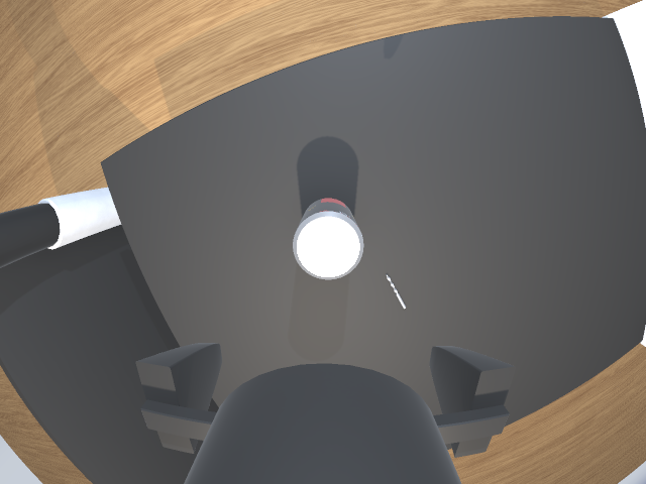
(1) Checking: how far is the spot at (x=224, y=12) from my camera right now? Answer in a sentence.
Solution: The spot at (x=224, y=12) sits 87.9cm from the camera.
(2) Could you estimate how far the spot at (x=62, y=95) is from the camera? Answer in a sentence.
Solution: From the lens, the spot at (x=62, y=95) is about 93.6cm away.
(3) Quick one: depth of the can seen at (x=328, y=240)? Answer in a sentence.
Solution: The estimated depth of the can seen at (x=328, y=240) from the camera is 28.3cm.
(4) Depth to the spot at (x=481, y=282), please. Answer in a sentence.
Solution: By my estimate, the spot at (x=481, y=282) is 42.1cm from the camera.
